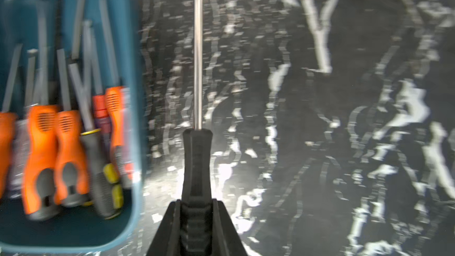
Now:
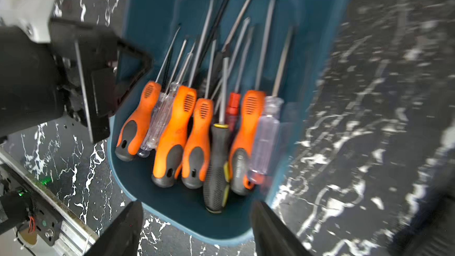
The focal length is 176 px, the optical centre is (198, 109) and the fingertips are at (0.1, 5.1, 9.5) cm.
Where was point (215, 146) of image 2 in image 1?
[90, 154]
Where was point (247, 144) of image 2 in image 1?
[121, 140]
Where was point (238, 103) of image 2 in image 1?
[104, 104]
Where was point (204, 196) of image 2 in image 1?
[95, 207]
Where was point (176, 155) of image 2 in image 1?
[47, 180]
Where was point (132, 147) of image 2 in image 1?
out of view
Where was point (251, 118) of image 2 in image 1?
[118, 114]
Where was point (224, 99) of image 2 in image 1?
[87, 105]
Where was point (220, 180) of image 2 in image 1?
[104, 184]
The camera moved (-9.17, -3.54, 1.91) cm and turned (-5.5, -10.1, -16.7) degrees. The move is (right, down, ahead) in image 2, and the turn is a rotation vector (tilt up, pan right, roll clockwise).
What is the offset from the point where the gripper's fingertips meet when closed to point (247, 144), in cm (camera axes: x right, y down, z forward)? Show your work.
Same point in image 1: (121, 140)
Lens distortion: small
With the camera's turn undone = (121, 140) rotated by (5.5, 10.1, 16.7) degrees = (153, 104)
Disparity in x = 153 - 247 = -94 px
Pixels from centre = 153 - 198 = -45 px
Depth = (focal length · move right - pixels from centre · move ahead) / disparity = (176 · (-9.17) - (-45) · 1.91) / (-94) = (-1613.92 - (-85.95)) / (-94) = -1527.97 / (-94) = 16.3 cm
Right of the camera ≈ 4.5 cm
Down from the camera ≈ 3.0 cm
From the fingertips = (right, down, depth) - fingertips = (4.5, 3.0, 16.3) - (0.1, 5.1, 9.5) = (4.4, -2.1, 6.8) cm
If I closed now, would that point be between the fingertips? no
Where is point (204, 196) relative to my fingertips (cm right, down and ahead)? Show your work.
Same point in image 1: (95, 207)
Lens distortion: small
With the camera's turn undone = (95, 207) rotated by (5.5, 10.1, 16.7) degrees = (118, 154)
Disparity in x = 118 - 204 = -86 px
Pixels from centre = 118 - 198 = -80 px
Depth = (focal length · move right - pixels from centre · move ahead) / disparity = (176 · (-9.17) - (-80) · 1.91) / (-86) = (-1613.92 - (-152.8)) / (-86) = -1461.12 / (-86) = 17.0 cm
Right of the camera ≈ 0.6 cm
Down from the camera ≈ 7.9 cm
From the fingertips = (right, down, depth) - fingertips = (0.6, 7.9, 17.0) - (0.1, 5.1, 9.5) = (0.5, 2.8, 7.5) cm
If I closed now, would that point be between the fingertips? no
